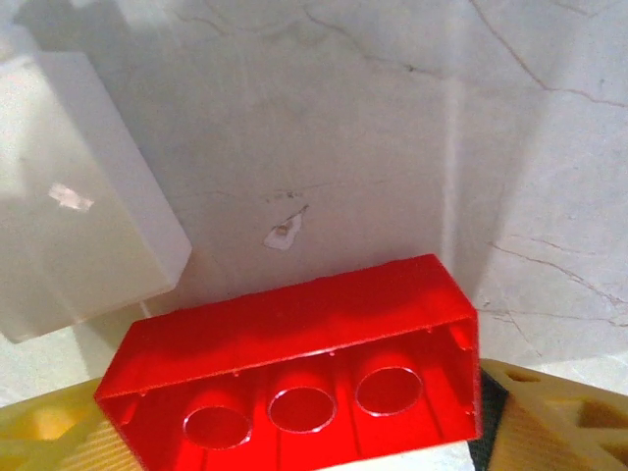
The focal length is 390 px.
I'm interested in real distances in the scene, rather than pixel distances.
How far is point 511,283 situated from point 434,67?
0.052 meters

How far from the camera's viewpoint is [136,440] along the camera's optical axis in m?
0.074

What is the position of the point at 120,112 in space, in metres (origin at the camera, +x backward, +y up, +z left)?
(-0.066, 0.022, 0.033)

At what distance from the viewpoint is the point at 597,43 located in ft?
0.218

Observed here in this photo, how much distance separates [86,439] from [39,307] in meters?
0.023

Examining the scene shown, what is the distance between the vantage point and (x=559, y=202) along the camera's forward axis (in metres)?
0.080

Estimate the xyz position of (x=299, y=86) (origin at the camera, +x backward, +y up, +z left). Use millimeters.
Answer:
(-66, 26, 2)

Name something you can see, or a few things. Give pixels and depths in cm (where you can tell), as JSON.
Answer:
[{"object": "red lego", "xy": [294, 363]}, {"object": "pale whitish block", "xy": [78, 226], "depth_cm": 5.9}]

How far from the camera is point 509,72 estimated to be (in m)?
0.068

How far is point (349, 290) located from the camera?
7.6 centimetres

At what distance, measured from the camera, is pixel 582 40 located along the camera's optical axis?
66mm

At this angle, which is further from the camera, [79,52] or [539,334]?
[539,334]

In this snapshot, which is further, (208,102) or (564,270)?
(564,270)

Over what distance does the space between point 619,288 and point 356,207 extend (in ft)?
0.224

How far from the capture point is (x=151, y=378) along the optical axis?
0.066 meters

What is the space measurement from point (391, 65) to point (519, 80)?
0.024 meters

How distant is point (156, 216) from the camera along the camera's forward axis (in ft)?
0.221
